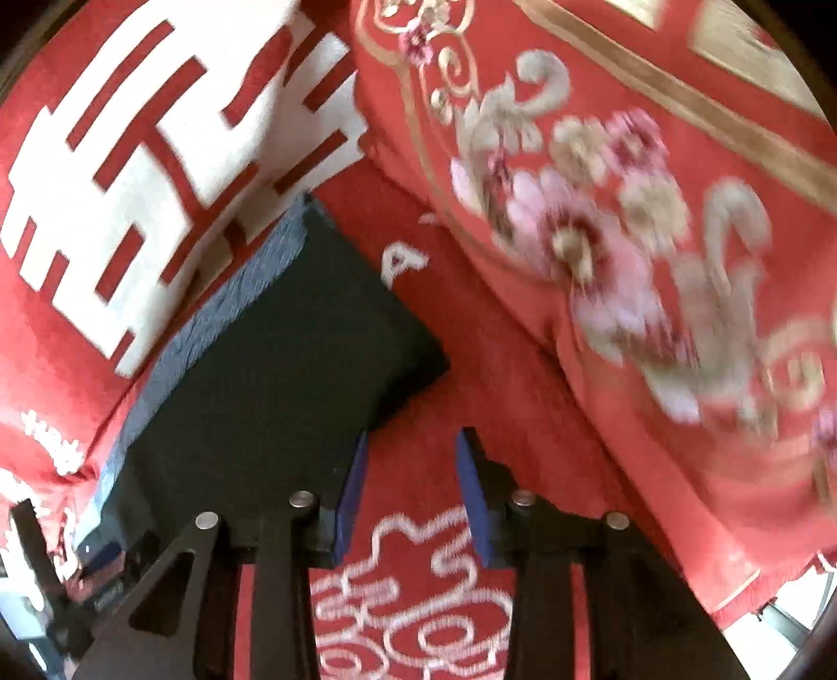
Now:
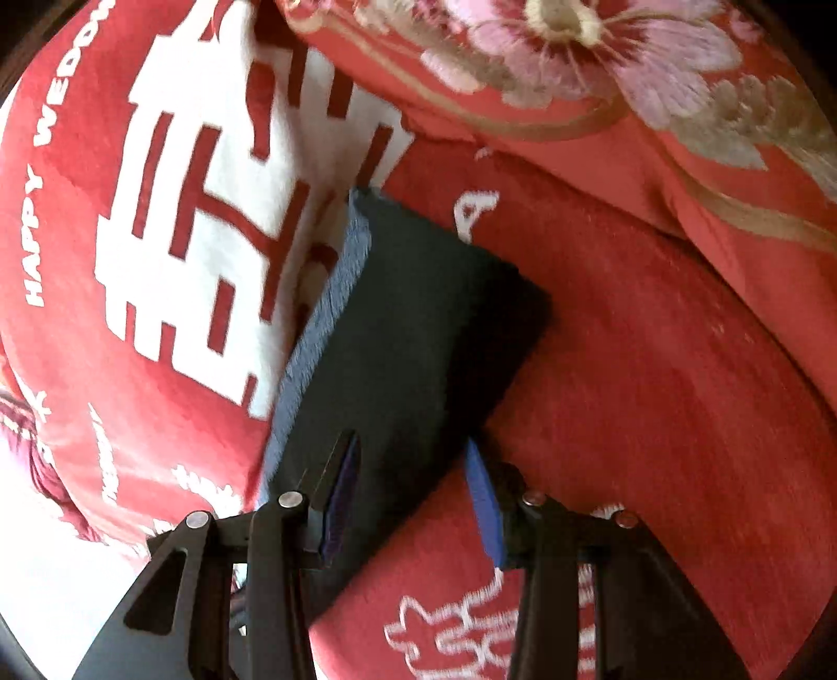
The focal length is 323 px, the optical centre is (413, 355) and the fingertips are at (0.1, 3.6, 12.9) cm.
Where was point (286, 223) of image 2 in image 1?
[223, 196]
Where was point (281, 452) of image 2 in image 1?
[148, 419]
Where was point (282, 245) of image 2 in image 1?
[209, 215]
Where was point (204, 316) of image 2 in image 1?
[102, 258]
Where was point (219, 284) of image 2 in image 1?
[129, 230]
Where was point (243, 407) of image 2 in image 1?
[111, 362]
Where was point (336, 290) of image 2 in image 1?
[250, 283]
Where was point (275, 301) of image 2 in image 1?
[181, 266]
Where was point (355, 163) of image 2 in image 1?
[298, 156]
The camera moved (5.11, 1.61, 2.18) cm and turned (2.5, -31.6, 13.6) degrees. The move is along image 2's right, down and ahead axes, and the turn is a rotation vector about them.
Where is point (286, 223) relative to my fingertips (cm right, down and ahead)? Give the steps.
Match in image 1: (223, 196)
Lens distortion: too large to triangulate
Estimated depth ~ 20.8 cm
Right of the camera ~ -9.2 cm
Down from the camera ~ -9.7 cm
Offset = (right, down, depth) - fingertips = (-9.2, -9.7, 20.8) - (0.1, 3.6, 12.9) = (-9.3, -13.3, 7.9) cm
Is that point where the fingertips would close? no
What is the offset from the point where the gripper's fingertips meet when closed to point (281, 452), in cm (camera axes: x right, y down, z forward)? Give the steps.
Match in image 1: (148, 419)
Lens distortion: too large to triangulate
Estimated depth ~ 27.6 cm
Right of the camera ~ -12.4 cm
Down from the camera ~ 9.1 cm
Offset = (right, down, depth) - fingertips = (-12.4, 9.1, 27.6) - (0.1, 3.6, 12.9) = (-12.5, 5.5, 14.7) cm
Is that point where the fingertips would close? no
